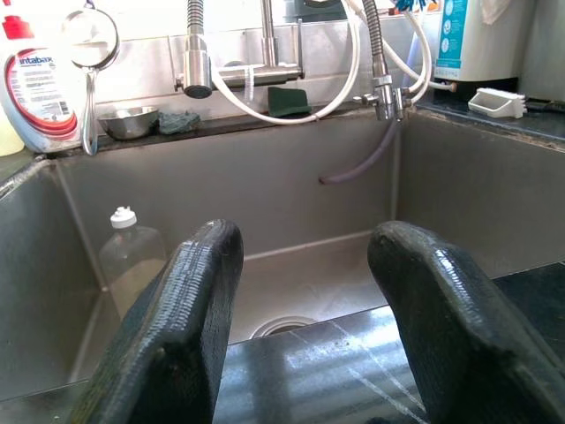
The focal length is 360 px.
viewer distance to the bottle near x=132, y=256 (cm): 44.0
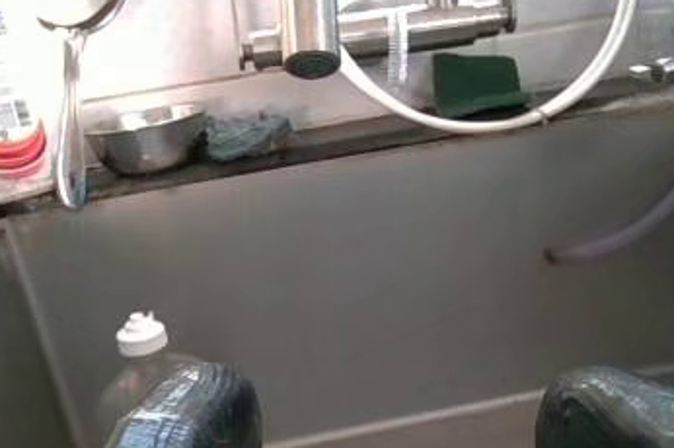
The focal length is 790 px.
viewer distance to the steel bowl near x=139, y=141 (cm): 50.6
